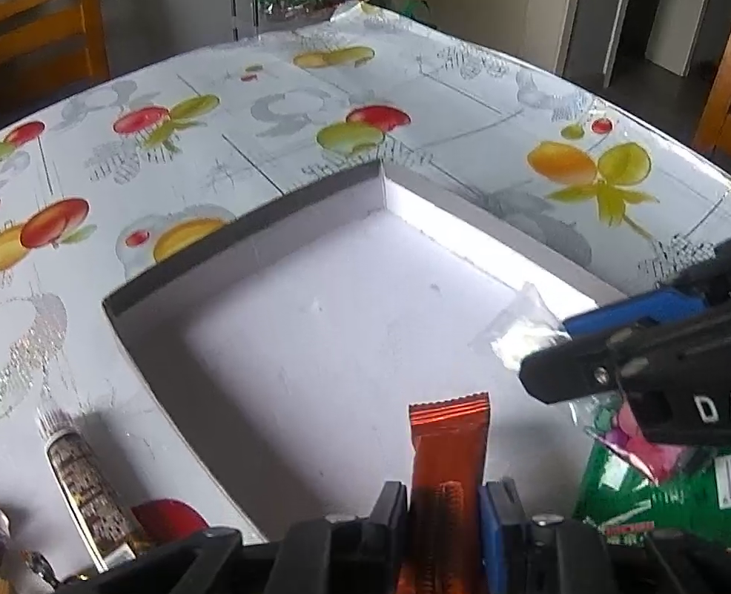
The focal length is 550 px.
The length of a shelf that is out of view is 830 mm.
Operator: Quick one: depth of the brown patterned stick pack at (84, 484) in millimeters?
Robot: 208 mm.
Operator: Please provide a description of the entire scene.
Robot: A shallow white box lies open on a table covered with a fruit-patterned tablecloth. Dark gripper parts with blue sections appear at the bottom and right, near several packets and a patterned tube-like object. Parts of wooden furniture and a doorway are visible in the background.
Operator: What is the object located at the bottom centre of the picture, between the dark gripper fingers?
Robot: An orange-red wrapped packet
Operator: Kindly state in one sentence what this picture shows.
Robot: The picture shows a robotic gripper working among small packaged items around an open, shallow box on a covered table.
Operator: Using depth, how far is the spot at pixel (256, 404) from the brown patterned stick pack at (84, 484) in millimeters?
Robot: Looks like 90 mm.
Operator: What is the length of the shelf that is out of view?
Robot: The shelf that is out of view is 830 mm long.
